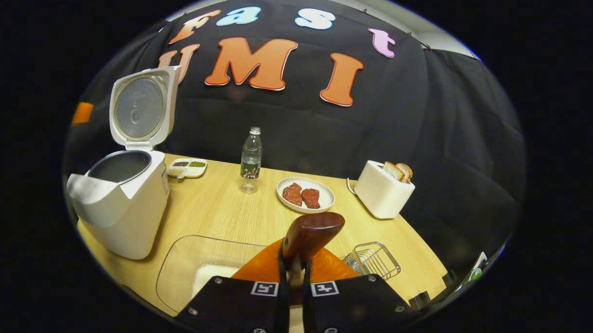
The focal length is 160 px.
**Question:** Which one's nearer, the point at (300,200) or the point at (236,134)?
A) the point at (300,200) B) the point at (236,134)
**Answer:** A

**Question:** Determine the distance from the point at (292,167) to the point at (300,200).
A) 28.6cm B) 14.9cm
**Answer:** A

**Question:** What's the spatial distance between the point at (381,198) and the point at (305,66)?
A) 124.0cm B) 63.6cm
**Answer:** B

**Question:** From the camera, how far is the point at (305,66)?
A) 127.8cm B) 52.4cm C) 33.6cm D) 81.9cm
**Answer:** B

**Question:** Find the depth of the point at (292,167).
A) 34.0cm B) 7.4cm C) 72.8cm D) 15.9cm
**Answer:** C

**Question:** What is the depth value of the point at (381,198)?
A) 43.8cm B) 88.8cm
**Answer:** A

**Question:** how far away is the point at (276,201) from the camera in this shot
A) 45.8cm B) 22.5cm
**Answer:** A

